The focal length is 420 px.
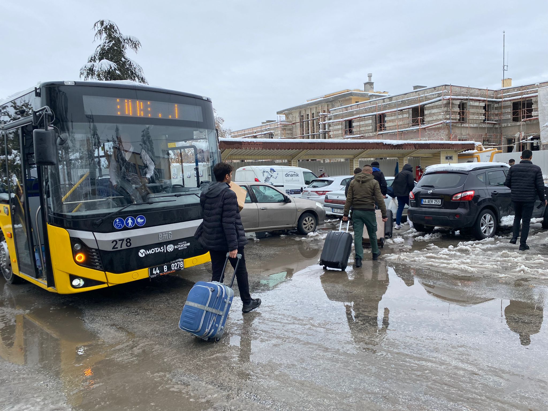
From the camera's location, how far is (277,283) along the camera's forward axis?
683 centimetres

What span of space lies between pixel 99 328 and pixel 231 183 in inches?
125

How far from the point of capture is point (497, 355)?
396 cm

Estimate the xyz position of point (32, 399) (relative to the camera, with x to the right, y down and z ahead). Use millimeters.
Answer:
(-2021, 1625, 3492)

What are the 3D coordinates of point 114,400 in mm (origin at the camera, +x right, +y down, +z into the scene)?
(-1308, 1599, 3412)

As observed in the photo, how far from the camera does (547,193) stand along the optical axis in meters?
11.0

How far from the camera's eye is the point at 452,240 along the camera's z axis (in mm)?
9906

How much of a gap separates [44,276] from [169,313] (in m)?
1.82

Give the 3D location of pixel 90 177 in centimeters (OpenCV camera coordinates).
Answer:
(-238, -37, 542)

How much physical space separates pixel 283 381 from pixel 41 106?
449cm

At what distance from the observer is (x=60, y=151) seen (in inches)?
207

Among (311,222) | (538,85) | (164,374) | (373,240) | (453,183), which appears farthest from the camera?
(538,85)

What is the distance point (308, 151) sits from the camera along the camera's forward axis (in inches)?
861

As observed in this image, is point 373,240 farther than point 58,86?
Yes

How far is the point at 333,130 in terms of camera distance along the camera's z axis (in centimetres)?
4928

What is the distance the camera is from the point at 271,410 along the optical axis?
3160 mm

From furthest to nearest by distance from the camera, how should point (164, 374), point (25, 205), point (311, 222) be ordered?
point (311, 222)
point (25, 205)
point (164, 374)

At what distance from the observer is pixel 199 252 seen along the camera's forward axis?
648 cm

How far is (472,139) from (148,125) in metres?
40.6

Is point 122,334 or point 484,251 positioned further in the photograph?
point 484,251

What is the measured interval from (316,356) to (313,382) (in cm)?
51

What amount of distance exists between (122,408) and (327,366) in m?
1.78

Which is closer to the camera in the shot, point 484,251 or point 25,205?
point 25,205
